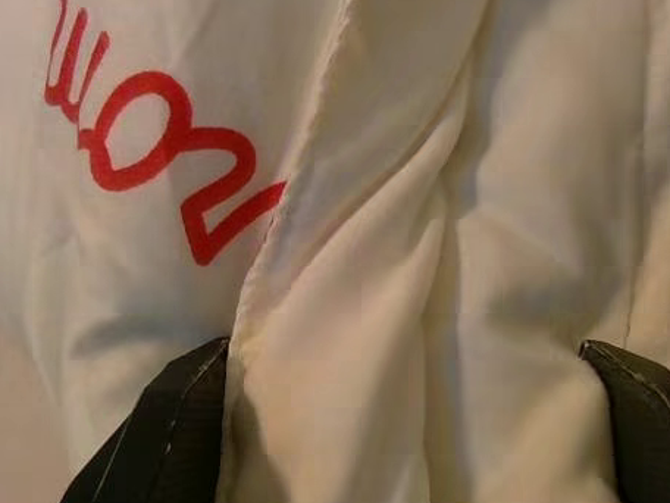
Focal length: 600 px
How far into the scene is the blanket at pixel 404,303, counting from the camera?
From where the picture was taken, the blanket at pixel 404,303 is about 9.3 cm away.
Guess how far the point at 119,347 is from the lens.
The z-distance from the camera to the point at 119,347 is 11.0 cm.
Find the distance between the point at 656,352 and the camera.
The estimated depth of the point at 656,352 from the camera is 10.6 cm.
